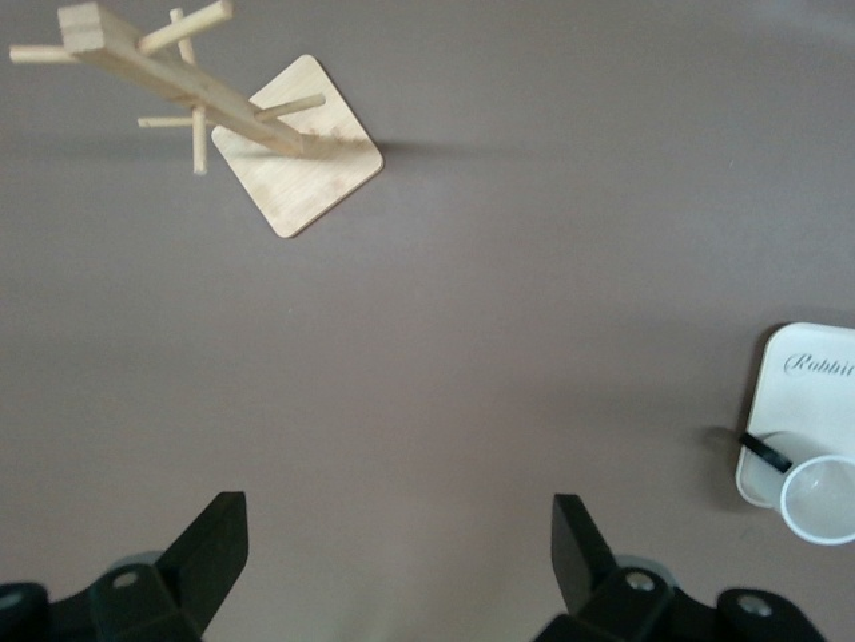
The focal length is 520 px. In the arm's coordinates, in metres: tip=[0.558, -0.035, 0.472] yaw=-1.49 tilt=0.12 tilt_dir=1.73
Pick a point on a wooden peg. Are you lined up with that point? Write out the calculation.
Wooden peg: at (152, 46)
Going straight down, the gripper lands at: (471, 339)
Error right in the picture ≈ -0.181 m
Error up in the picture ≈ 0.224 m
Picture right, in the arm's axes = (cos(yaw), sin(yaw)) = (cos(-1.49), sin(-1.49)) = (0.081, -0.997)
Picture up, in the arm's axes = (-sin(yaw), cos(yaw)) = (0.997, 0.081)
Move = error right * picture right + error up * picture up = -0.181 * (0.081, -0.997) + 0.224 * (0.997, 0.081) = (0.209, 0.199) m
Goal = tip + move = (0.558, -0.035) + (0.209, 0.199) = (0.767, 0.164) m
Length of the move = sqrt(0.209^2 + 0.199^2) = 0.289 m
Lined up (within 0.02 m)? 0.289 >= 0.02, so no
